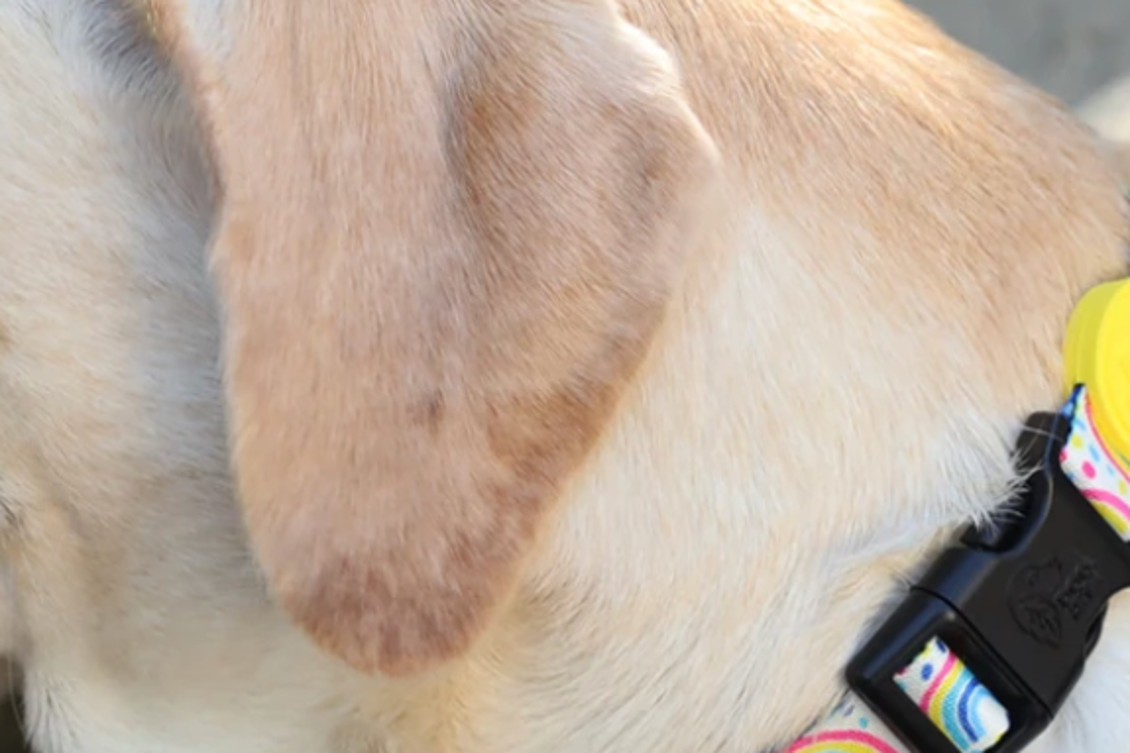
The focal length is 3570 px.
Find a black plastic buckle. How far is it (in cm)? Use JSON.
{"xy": [1009, 612], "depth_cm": 53.3}
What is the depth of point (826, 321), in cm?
54.2
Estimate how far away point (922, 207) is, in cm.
55.4
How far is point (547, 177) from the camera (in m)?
0.49
